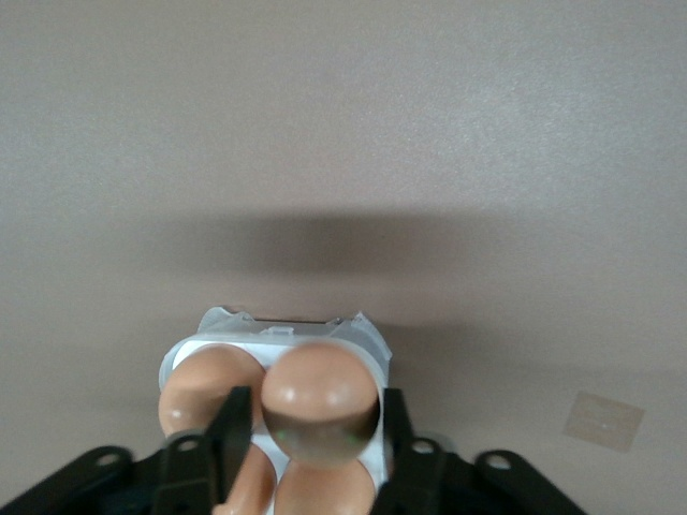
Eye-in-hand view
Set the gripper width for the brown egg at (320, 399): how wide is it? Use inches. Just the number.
1.6
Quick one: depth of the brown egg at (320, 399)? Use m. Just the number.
0.138
